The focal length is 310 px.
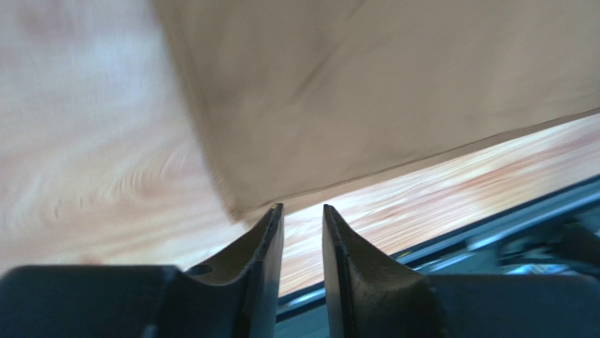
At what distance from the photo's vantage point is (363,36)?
0.203 metres

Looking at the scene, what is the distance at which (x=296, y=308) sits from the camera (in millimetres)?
336

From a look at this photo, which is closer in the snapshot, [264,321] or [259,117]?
[264,321]

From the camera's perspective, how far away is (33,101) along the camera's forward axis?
0.537 ft

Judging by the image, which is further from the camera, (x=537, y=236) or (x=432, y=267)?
(x=537, y=236)

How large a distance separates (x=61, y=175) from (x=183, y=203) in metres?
0.075

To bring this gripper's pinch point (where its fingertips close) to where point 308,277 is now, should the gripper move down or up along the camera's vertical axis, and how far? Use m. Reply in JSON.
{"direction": "down", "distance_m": 0.089}

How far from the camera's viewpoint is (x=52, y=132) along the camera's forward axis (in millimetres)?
174

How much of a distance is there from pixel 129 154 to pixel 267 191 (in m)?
0.100

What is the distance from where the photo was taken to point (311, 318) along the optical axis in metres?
0.348

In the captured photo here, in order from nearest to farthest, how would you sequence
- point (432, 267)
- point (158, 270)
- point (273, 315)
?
1. point (158, 270)
2. point (273, 315)
3. point (432, 267)

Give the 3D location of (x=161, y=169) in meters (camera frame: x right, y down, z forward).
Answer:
(-0.097, -0.002, 0.205)

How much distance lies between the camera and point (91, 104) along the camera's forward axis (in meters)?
0.173

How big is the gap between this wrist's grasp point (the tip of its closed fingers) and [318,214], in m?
0.125

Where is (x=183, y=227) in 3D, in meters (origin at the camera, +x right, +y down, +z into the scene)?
(-0.093, 0.043, 0.235)

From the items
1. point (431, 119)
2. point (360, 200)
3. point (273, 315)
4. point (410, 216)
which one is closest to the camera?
point (273, 315)

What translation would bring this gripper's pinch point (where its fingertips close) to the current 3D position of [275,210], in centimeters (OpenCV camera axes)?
(-1.2, -0.3, -2.0)

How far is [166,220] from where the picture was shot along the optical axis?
22.6 centimetres

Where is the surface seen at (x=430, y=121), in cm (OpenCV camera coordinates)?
(10.8, -4.3, 25.9)

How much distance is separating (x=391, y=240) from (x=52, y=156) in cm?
29.5

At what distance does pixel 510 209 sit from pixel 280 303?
0.978ft

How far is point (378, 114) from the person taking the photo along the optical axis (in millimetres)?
239

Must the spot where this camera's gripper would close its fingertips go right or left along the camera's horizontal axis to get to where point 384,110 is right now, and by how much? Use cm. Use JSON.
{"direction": "right", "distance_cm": 6.3}

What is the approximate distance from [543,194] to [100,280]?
47.1cm

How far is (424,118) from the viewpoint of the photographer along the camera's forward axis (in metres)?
0.255

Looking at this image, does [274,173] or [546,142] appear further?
[546,142]

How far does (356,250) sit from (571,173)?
0.424 m
